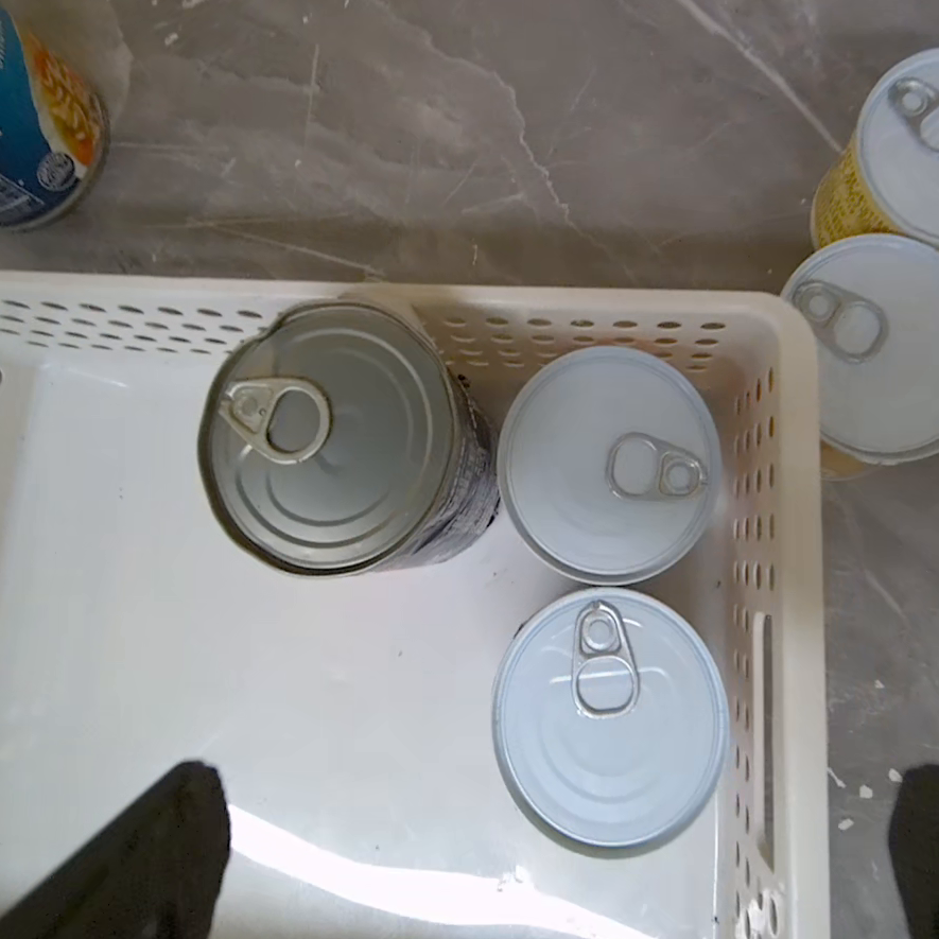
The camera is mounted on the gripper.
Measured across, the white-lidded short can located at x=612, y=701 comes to 7 cm.
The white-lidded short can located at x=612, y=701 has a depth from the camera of 23 cm.
